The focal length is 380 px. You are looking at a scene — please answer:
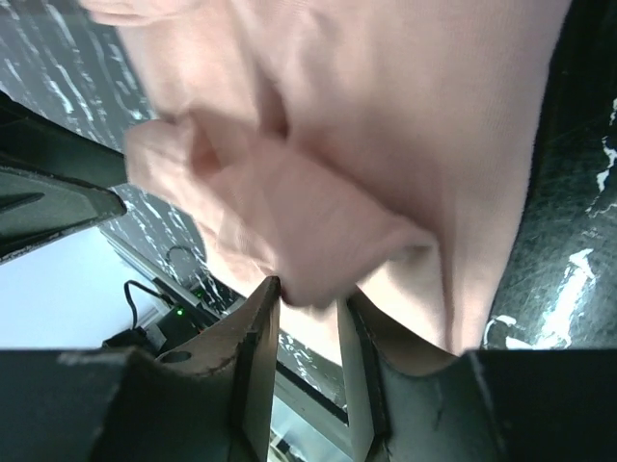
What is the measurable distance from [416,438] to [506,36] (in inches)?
3.17

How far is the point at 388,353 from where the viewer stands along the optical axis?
0.076 meters

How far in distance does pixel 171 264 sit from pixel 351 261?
0.443 m

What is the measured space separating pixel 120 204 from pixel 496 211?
17.8cm

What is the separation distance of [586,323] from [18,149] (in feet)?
0.956

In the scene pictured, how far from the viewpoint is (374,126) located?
0.372 feet

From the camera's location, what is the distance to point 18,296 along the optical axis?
27.54 inches

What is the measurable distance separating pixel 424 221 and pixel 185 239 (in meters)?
0.317

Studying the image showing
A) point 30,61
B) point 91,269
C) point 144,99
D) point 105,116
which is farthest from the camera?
point 91,269

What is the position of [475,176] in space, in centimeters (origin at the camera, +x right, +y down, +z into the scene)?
(4.5, -1.6, 10.5)

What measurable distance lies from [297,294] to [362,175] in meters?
0.047

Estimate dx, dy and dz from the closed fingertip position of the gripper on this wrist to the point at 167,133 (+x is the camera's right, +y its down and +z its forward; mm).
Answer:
(-70, -70, 37)

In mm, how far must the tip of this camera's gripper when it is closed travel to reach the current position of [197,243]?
254

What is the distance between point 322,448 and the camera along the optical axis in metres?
0.625

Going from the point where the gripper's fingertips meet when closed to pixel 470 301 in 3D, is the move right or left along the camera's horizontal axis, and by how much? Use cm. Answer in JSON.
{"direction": "right", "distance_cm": 6.2}

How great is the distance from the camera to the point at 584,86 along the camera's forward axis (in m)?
0.089

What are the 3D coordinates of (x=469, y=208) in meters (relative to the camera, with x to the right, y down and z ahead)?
(0.047, -0.008, 0.113)

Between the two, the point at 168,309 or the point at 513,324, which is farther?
the point at 168,309

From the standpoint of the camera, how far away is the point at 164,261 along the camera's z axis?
0.535 m

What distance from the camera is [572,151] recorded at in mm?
99

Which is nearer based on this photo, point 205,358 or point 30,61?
point 205,358

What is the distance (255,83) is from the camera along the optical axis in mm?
147

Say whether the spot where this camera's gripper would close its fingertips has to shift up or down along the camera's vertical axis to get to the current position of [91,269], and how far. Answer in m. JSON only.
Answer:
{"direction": "down", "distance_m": 0.053}

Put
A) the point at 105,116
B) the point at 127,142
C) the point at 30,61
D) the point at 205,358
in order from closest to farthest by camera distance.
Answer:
the point at 205,358 < the point at 127,142 < the point at 105,116 < the point at 30,61

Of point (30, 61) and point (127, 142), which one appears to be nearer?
point (127, 142)

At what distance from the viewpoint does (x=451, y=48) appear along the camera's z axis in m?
0.085

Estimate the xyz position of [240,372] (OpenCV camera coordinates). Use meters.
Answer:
(-0.013, 0.025, 0.069)
